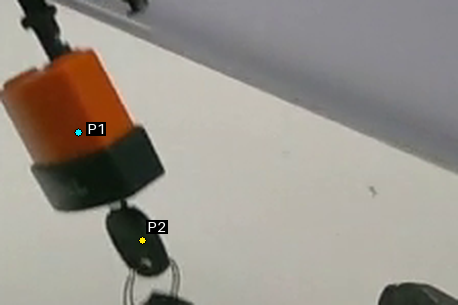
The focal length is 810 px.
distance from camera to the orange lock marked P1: 214 mm
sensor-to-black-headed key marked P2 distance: 234 mm
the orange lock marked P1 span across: 30 mm
